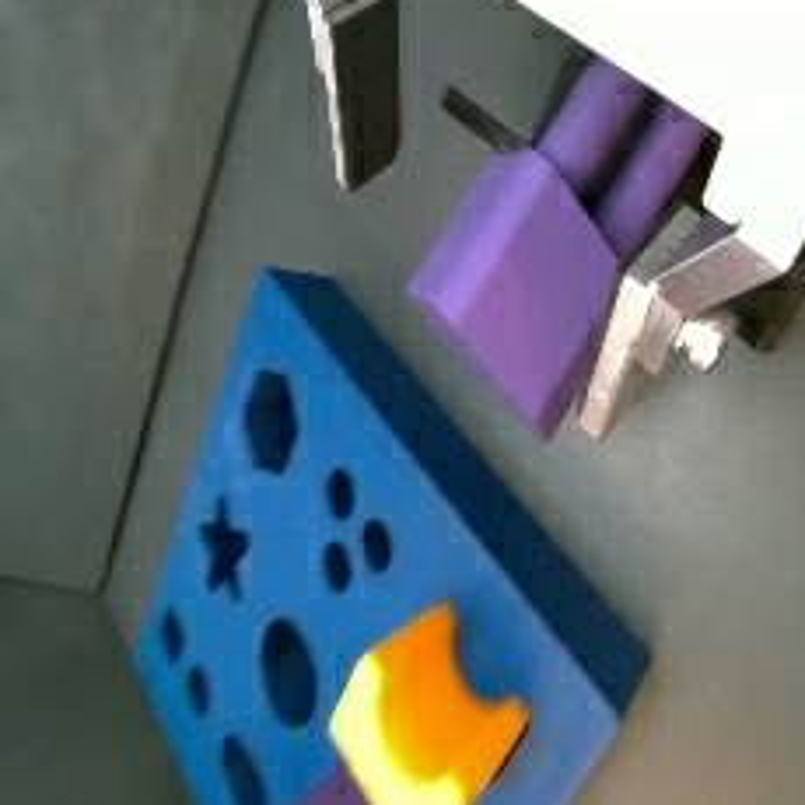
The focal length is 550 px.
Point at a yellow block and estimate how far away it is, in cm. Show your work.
Location: (407, 726)
Opposite edges: (355, 778), (470, 693)
Apparent size = √((470 − 355)² + (778 − 693)²) = 143 px
True size ≈ 5.3 cm
Depth = focal length × true size ÷ apparent size = 550 × 5.3 ÷ 143 = 20.4 cm
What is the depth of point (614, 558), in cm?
23.9
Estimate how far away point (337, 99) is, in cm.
13.8
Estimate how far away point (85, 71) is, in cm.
34.4
